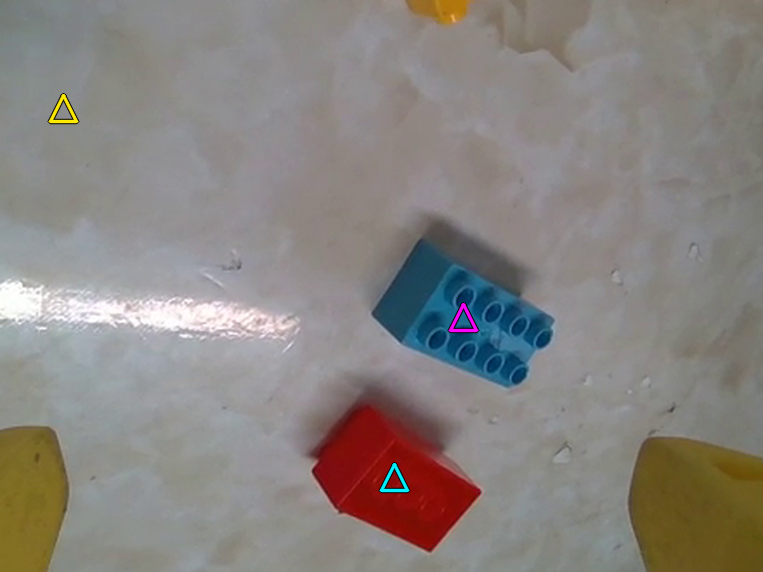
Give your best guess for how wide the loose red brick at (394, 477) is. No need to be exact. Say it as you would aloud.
four centimetres
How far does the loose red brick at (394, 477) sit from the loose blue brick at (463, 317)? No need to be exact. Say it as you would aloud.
six centimetres
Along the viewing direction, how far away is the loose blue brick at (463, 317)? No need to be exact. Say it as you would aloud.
twenty-three centimetres
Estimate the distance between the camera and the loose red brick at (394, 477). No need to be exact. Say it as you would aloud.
twenty-four centimetres
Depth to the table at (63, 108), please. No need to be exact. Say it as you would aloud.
sixteen centimetres
